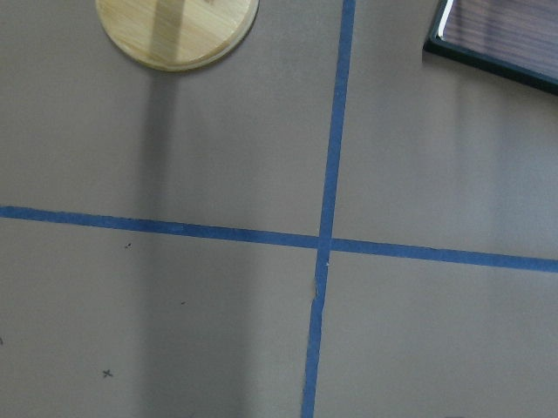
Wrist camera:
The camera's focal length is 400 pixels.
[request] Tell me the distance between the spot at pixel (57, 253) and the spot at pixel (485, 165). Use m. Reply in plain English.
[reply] Straight-line distance, the spot at pixel (57, 253) to the spot at pixel (485, 165): 0.353m.
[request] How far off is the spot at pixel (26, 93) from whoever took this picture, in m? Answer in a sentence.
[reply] The distance between the lens and the spot at pixel (26, 93) is 0.332m.
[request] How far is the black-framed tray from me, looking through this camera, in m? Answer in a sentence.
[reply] The range from the camera to the black-framed tray is 0.315m.
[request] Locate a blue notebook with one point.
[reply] I can't tell, because I don't see any blue notebook.
